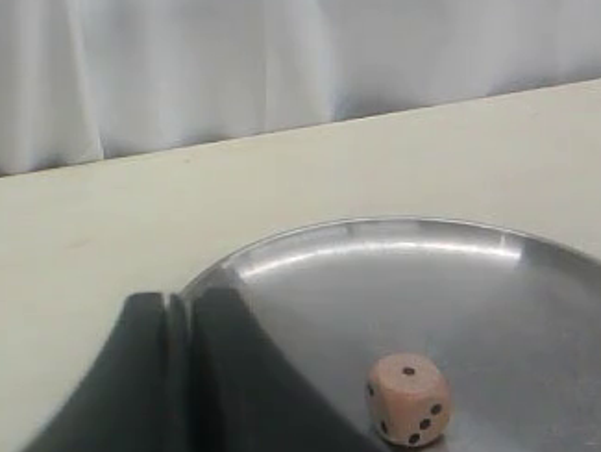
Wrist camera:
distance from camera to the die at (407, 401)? 39.1 cm
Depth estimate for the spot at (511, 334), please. 47.2 cm
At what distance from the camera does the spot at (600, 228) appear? 58.0 cm
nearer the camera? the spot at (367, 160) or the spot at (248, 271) the spot at (248, 271)
